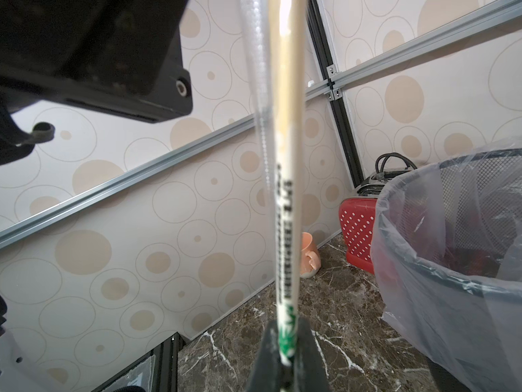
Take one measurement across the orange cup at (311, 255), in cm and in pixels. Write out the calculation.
Physical span: about 10.5 cm
Opposite edges: (310, 276), (312, 236)
Apparent span = sqrt((312 - 310)^2 + (276 - 236)^2) = 40 px
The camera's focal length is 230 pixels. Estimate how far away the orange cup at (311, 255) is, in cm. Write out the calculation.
Distance = focal length * physical span / apparent span = 230 * 10.5 / 40 = 60.4 cm
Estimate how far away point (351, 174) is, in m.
0.81
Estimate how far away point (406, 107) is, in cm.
54.8
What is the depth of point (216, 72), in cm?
57.6
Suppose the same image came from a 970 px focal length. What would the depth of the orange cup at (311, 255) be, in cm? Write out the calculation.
Distance = focal length * physical span / apparent span = 970 * 10.5 / 40 = 254.6 cm
